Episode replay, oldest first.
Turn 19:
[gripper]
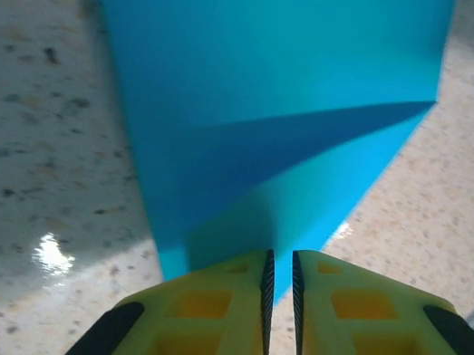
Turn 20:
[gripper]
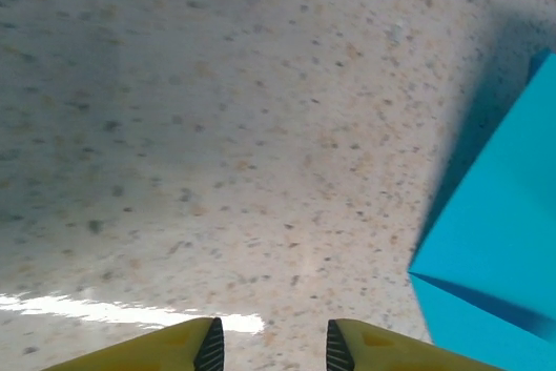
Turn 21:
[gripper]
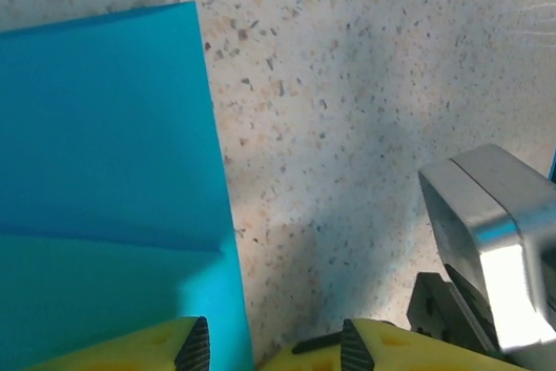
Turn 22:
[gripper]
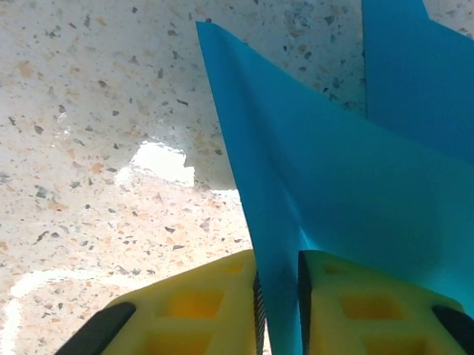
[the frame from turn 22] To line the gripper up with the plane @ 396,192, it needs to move 0.034 m to the right.
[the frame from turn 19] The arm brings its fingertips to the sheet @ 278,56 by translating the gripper 0.002 m to the left, 0.046 m up and 0.037 m forward.
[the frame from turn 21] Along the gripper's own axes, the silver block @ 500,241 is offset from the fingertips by 0.049 m to the right, 0.022 m up and 0.007 m forward.
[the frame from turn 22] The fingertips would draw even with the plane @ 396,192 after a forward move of 0.021 m.
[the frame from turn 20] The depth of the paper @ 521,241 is 0.174 m.
